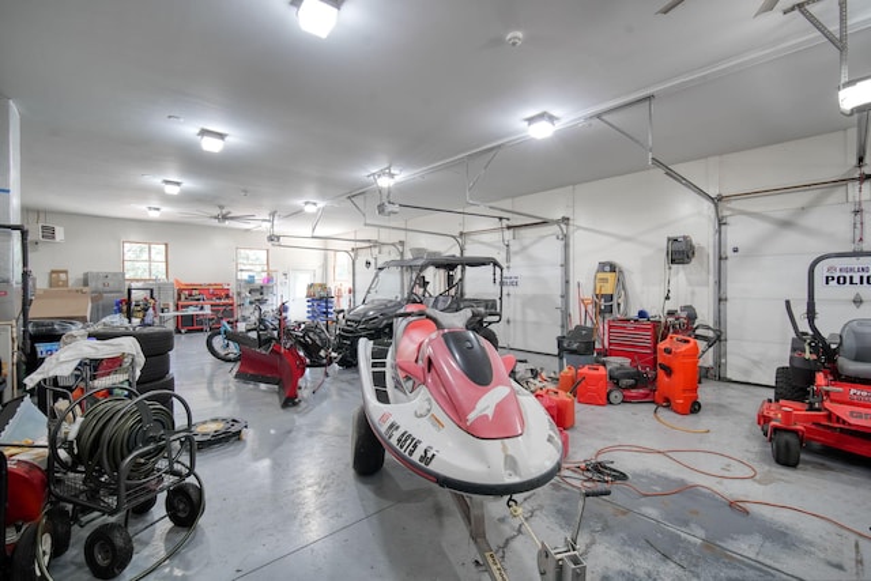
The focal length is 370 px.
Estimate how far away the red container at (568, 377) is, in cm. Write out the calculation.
Edge pixels: (567, 365), (567, 392)
True span ≈ 32.5 cm
Apparent span = 392 - 365 = 27 px
Distance from the camera = focal length · true span / apparent span = 370 · 32.5 / 27 = 445.4 cm
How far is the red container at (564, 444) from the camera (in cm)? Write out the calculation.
Edge pixels: (562, 429), (566, 459)
True span ≈ 24.2 cm
Apparent span = √((566 - 562)² + (459 - 429)²) = 30 px
Distance from the camera = focal length · true span / apparent span = 370 · 24.2 / 30 = 298.5 cm
